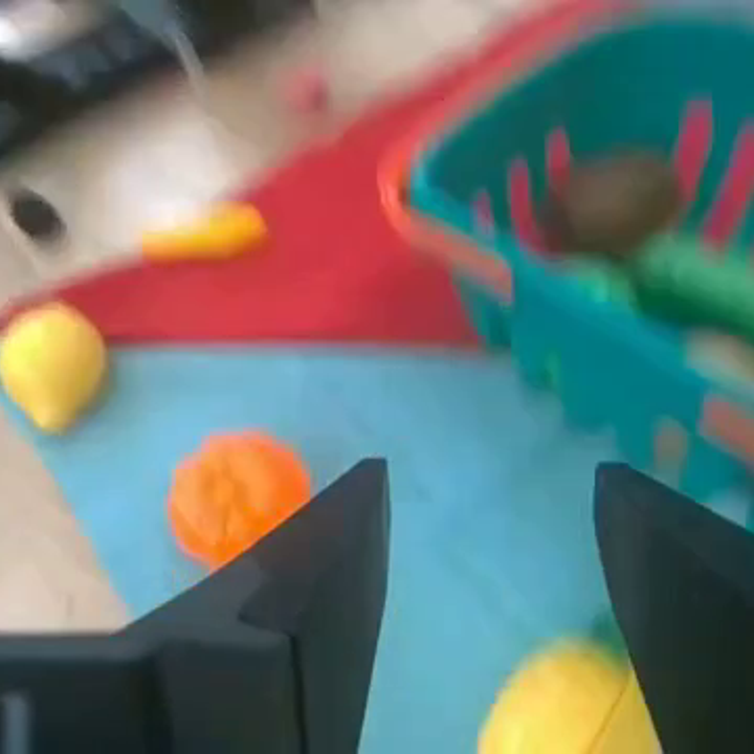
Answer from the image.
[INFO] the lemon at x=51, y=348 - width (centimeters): 4.9
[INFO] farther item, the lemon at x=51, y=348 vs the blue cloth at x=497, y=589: lemon
